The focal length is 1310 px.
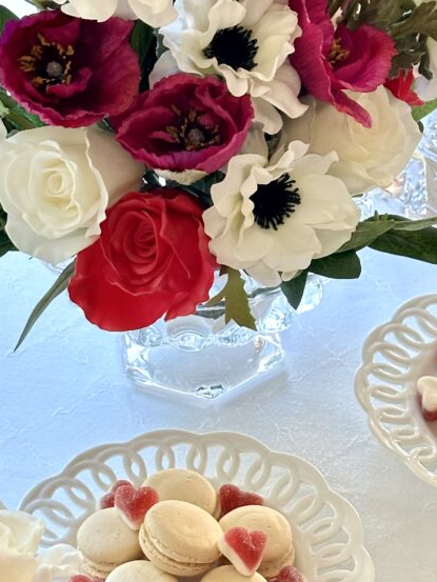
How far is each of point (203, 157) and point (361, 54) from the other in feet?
0.43

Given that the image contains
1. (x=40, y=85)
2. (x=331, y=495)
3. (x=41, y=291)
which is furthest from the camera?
(x=41, y=291)

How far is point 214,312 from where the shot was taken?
40.7 inches

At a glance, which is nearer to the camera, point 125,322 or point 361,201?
point 125,322

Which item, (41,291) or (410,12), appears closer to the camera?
(410,12)

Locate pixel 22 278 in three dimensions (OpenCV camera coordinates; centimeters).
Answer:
(-18, -1, 122)

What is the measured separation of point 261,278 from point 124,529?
0.21m

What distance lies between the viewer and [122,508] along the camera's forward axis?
92cm

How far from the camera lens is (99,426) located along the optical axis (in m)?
1.07

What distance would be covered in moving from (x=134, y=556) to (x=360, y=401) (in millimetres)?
237

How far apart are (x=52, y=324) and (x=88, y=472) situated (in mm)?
208

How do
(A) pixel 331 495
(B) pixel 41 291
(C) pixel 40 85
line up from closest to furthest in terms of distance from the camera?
(C) pixel 40 85 → (A) pixel 331 495 → (B) pixel 41 291

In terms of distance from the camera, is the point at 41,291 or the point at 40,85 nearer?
the point at 40,85

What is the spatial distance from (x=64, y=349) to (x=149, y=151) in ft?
1.24

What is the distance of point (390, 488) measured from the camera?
1016 mm

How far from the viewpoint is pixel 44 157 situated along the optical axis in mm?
784

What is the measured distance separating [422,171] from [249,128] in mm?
503

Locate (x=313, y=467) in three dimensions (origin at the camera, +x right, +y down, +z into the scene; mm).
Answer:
(71, 133, 988)

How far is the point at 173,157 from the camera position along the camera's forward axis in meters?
0.79

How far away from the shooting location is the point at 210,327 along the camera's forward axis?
3.52 ft

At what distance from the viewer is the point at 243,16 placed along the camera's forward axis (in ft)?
2.58

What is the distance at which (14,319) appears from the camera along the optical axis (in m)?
1.18

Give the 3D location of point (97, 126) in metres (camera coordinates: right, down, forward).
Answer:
(-0.08, -0.10, 0.83)
